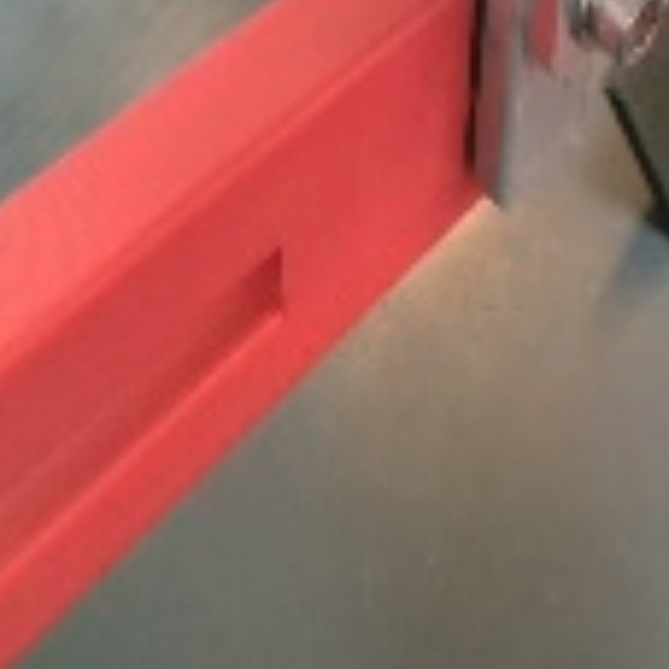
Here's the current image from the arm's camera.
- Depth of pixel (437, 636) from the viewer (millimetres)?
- 231mm
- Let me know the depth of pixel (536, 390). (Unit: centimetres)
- 25.6cm
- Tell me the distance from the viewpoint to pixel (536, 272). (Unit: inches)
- 10.7in
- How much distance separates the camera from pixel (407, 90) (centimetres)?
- 13.1cm
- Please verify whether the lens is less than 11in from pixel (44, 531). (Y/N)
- Y
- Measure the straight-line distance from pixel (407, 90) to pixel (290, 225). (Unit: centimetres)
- 2.3cm
